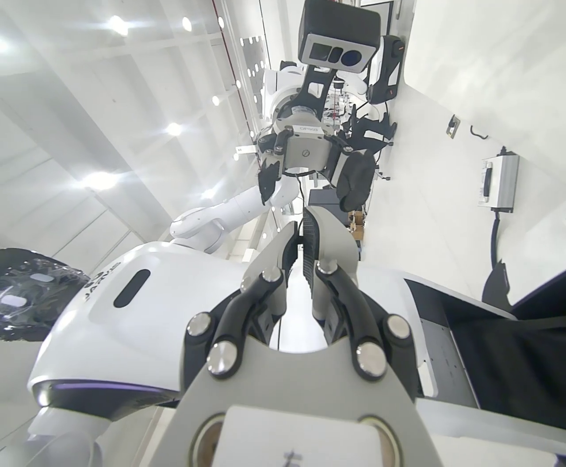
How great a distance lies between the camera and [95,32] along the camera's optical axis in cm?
349.6

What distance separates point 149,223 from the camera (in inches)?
187.71

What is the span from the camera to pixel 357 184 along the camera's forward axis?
0.20 meters

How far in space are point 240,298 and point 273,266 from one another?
0.074 ft

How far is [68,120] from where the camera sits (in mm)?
3349

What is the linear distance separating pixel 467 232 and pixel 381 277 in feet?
4.15

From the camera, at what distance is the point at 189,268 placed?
377 mm

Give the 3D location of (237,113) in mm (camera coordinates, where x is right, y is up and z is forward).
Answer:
(-2212, 3701, 6953)

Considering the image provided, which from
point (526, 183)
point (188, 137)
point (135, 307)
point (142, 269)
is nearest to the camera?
point (135, 307)

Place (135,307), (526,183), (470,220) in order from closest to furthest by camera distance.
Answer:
(135,307) → (526,183) → (470,220)

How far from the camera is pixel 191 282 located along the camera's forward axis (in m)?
0.35

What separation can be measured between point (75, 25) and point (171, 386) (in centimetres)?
581.1

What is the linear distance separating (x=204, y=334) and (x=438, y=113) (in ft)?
6.87

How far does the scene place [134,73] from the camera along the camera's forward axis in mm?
4116

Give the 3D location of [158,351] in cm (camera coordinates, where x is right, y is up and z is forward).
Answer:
(-20.5, -19.2, 28.5)

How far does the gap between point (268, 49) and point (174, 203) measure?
5436mm

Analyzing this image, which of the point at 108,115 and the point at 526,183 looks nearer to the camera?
the point at 526,183

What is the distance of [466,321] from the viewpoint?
0.47 meters

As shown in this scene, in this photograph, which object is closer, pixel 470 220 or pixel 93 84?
pixel 470 220

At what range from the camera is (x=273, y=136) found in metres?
0.22

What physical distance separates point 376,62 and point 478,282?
264.2 cm

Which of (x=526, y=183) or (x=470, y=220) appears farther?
(x=470, y=220)

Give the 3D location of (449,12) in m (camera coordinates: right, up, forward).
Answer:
(0.237, 0.326, 0.310)
